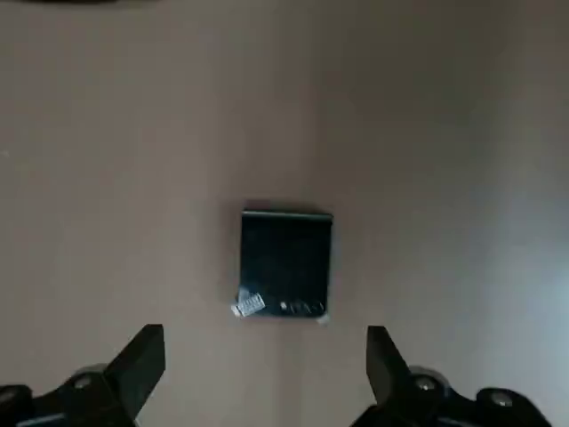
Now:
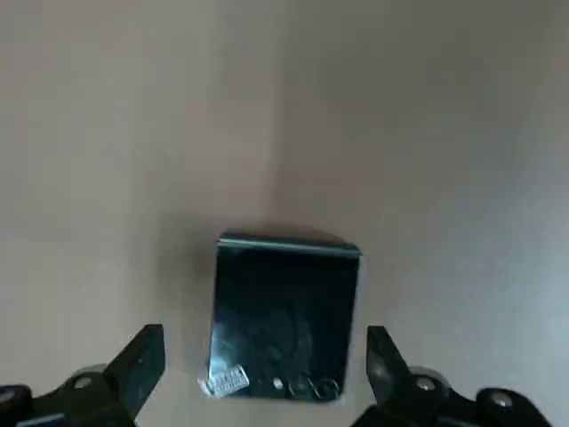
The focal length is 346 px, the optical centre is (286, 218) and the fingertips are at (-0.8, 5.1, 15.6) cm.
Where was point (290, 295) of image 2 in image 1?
[289, 247]
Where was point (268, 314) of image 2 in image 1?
[276, 260]
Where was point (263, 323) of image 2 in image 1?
[273, 266]
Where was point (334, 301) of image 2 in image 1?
[317, 249]
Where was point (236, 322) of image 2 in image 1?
[255, 266]
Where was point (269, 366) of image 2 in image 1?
[278, 294]
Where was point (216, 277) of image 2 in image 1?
[241, 236]
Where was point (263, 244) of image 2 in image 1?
[271, 213]
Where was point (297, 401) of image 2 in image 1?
[296, 316]
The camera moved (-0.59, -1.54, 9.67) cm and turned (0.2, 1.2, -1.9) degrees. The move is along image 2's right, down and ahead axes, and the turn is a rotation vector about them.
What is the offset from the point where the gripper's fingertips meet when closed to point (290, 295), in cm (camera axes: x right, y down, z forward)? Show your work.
Same point in image 1: (289, 247)
Lens distortion: small
Corrected for the turn = (289, 247) rotated by (-0.2, -1.2, 1.9) degrees = (281, 248)
Shift in y = 248 - 295 = -47 px
Pixels from centre = 248 - 218 = 30 px
Depth = (focal length * move down - pixels from centre * move ahead) / shift = (346 * (-1.54) - 30 * 9.67) / (-47) = (-532.84 - 290.1) / (-47) = -822.94 / (-47) = 17.5 cm
Right of the camera = (x - centre x) * depth / focal length = (290 - 286) * 17.5 / 346 = 0.2 cm
Down from the camera = (y - centre y) * depth / focal length = (295 - 218) * 17.5 / 346 = 3.9 cm
Offset = (right, down, depth) - fingertips = (0.2, 3.9, 17.5) - (-0.8, 5.1, 15.6) = (1.0, -1.2, 1.9) cm
Between the fingers? no
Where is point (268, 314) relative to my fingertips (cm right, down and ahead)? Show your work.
Same point in image 1: (276, 260)
Lens distortion: small
Corrected for the turn = (276, 260) rotated by (-0.2, -1.2, 1.9) degrees = (267, 261)
Shift in y = 261 - 314 = -53 px
Pixels from centre = 261 - 218 = 43 px
Depth = (focal length * move down - pixels from centre * move ahead) / shift = (346 * (-1.54) - 43 * 9.67) / (-53) = (-532.84 - 415.81) / (-53) = -948.65 / (-53) = 17.9 cm
Right of the camera = (x - centre x) * depth / focal length = (268 - 286) * 17.9 / 346 = -0.9 cm
Down from the camera = (y - centre y) * depth / focal length = (314 - 218) * 17.9 / 346 = 5.0 cm
Offset = (right, down, depth) - fingertips = (-0.9, 5.0, 17.9) - (-0.8, 5.1, 15.6) = (-0.1, -0.1, 2.3) cm
Between the fingers? no
